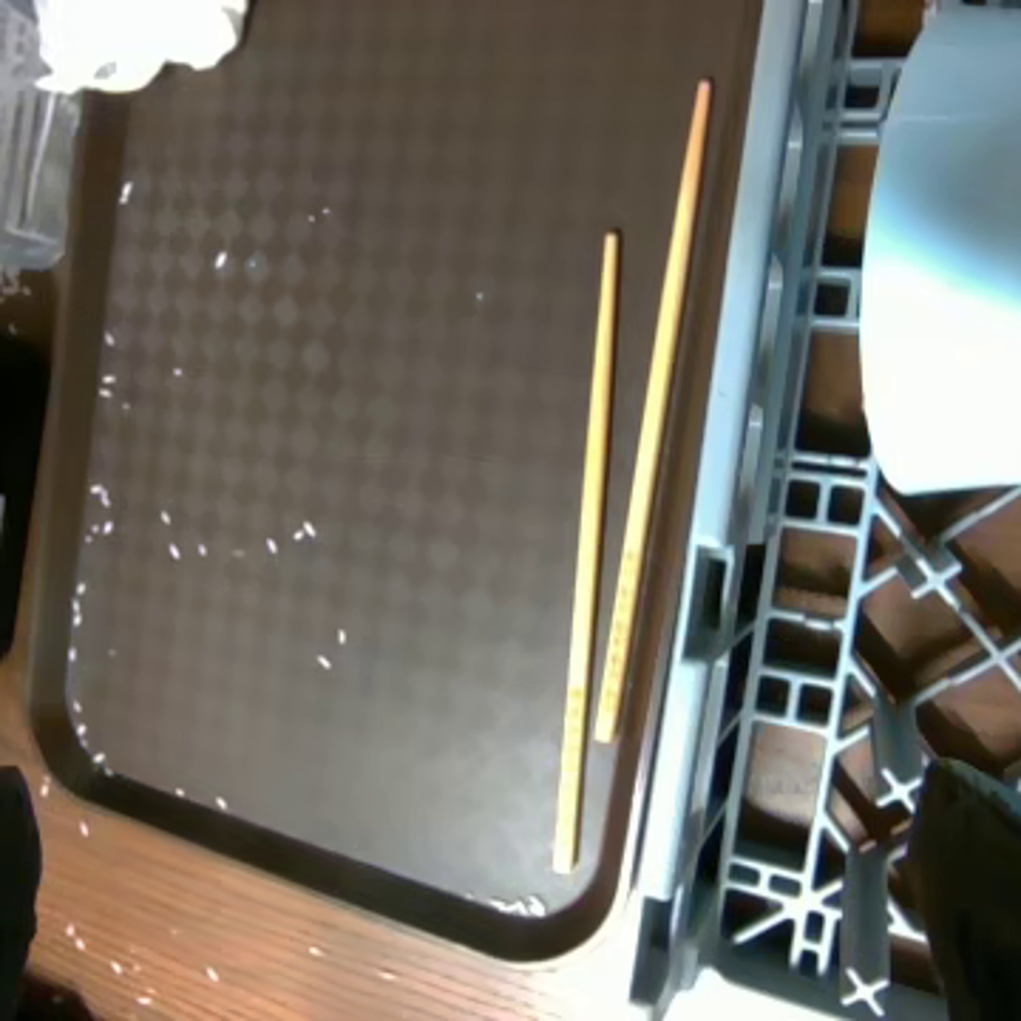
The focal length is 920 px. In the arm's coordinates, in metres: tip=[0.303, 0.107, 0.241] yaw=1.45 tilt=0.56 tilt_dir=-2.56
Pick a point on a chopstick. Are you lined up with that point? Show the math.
Chopstick: pixel (667, 341)
Where the gripper would land: (714, 633)
Offset right in the picture ≈ -0.029 m
Offset up in the picture ≈ 0.091 m
Picture right, in the arm's axes = (cos(yaw), sin(yaw)) = (cos(1.45), sin(1.45)) = (0.121, 0.993)
Picture up, in the arm's axes = (-sin(yaw), cos(yaw)) = (-0.993, 0.121)
Move = offset right · picture right + offset up · picture up = -0.029 · (0.121, 0.993) + 0.091 · (-0.993, 0.121) = (-0.094, -0.018) m
Goal = tip + move = (0.303, 0.107) + (-0.094, -0.018) = (0.209, 0.089) m
Length of the move = √((-0.094)² + (-0.018)²) = 0.096 m
Lined up (within 0.02 m)? 0.096 ≥ 0.02, so no
